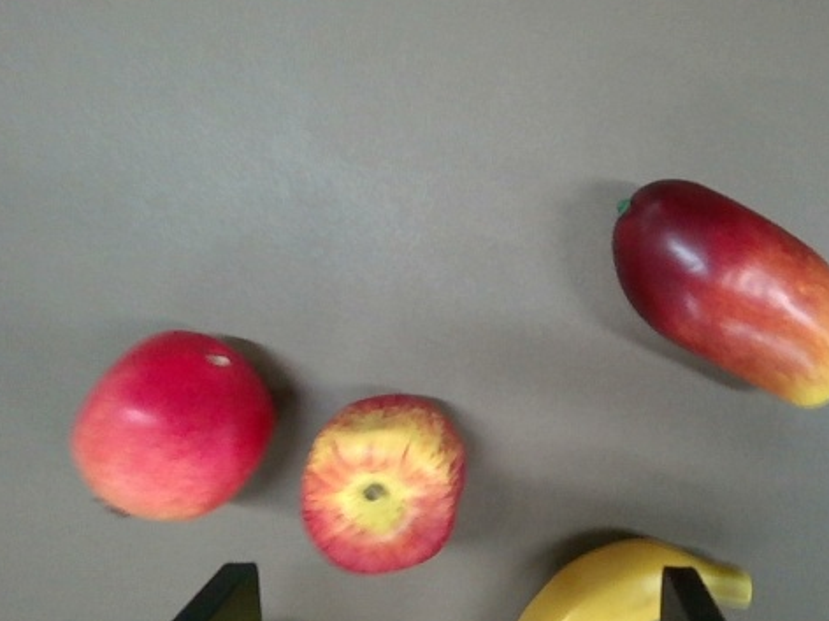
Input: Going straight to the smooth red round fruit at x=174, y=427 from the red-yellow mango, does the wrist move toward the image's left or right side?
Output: left
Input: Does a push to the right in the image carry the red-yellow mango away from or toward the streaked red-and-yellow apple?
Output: away from
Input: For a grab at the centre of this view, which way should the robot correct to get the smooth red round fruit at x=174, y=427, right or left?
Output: left
